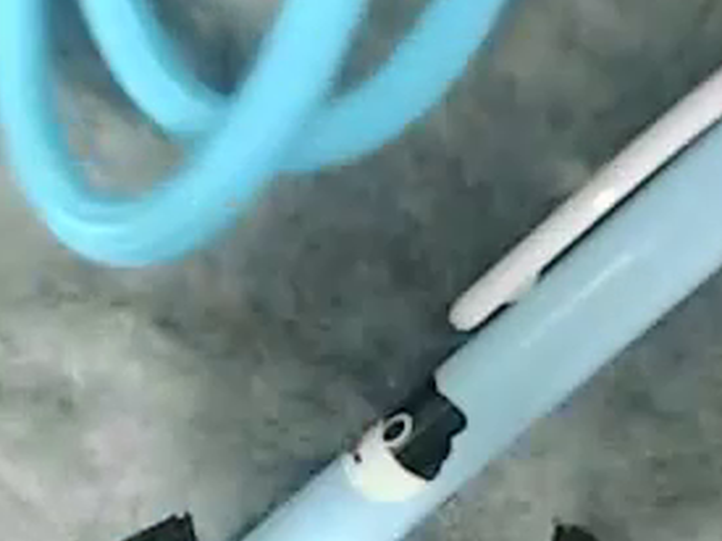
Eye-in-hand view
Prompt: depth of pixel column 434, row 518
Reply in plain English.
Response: Pixel column 434, row 518 lies at roughly 13.3 centimeters from the camera.

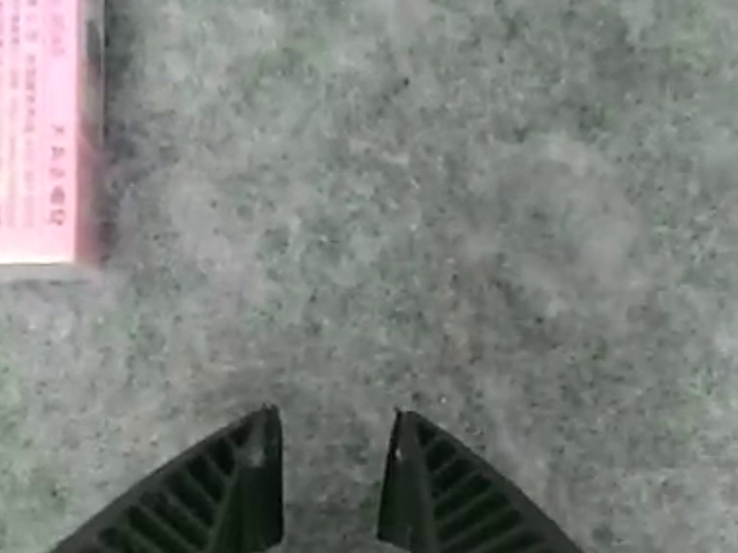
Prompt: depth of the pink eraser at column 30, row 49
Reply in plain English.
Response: The pink eraser at column 30, row 49 lies at roughly 12.1 centimeters from the camera.

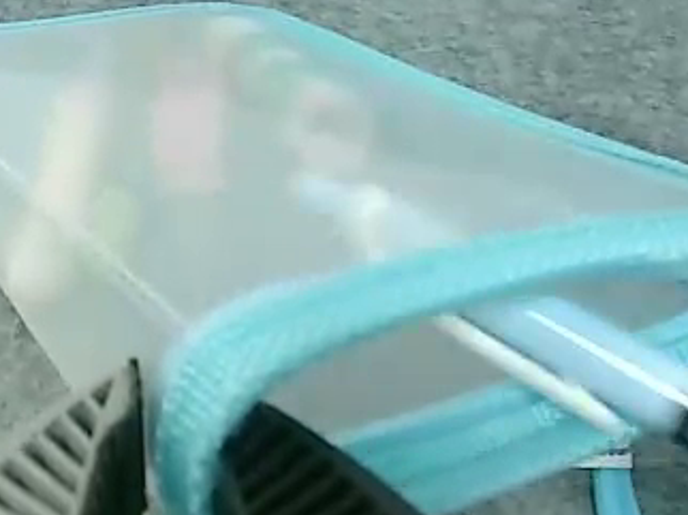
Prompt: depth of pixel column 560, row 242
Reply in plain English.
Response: Pixel column 560, row 242 lies at roughly 13.7 centimeters from the camera.

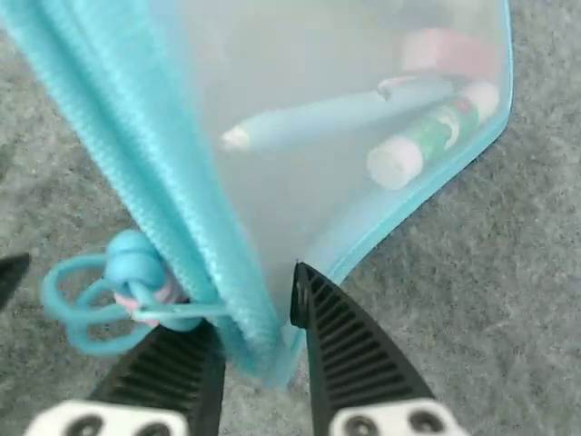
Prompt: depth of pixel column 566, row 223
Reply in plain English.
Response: Pixel column 566, row 223 lies at roughly 22.7 centimeters from the camera.

